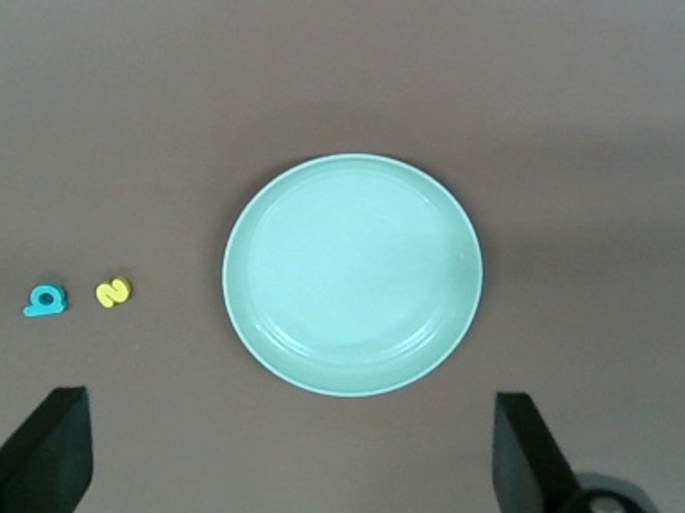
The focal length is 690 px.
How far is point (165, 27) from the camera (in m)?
0.51
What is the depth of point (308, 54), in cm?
51.5
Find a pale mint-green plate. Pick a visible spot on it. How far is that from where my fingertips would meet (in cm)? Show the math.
Where the fingertips would meet: pixel (298, 408), depth: about 16.4 cm
Pale mint-green plate: pixel (353, 260), depth: about 54.9 cm
Ahead = object depth - fingertip depth = 54.9 - 16.4 = 38.5 cm
Right of the fingertips: about 1.8 cm
Down from the fingertips: about 2.2 cm
Distance = sqrt(ahead^2 + right^2 + down^2) = sqrt(38.5^2 + 1.8^2 + 2.2^2) = 38.6 cm
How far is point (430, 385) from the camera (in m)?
0.58
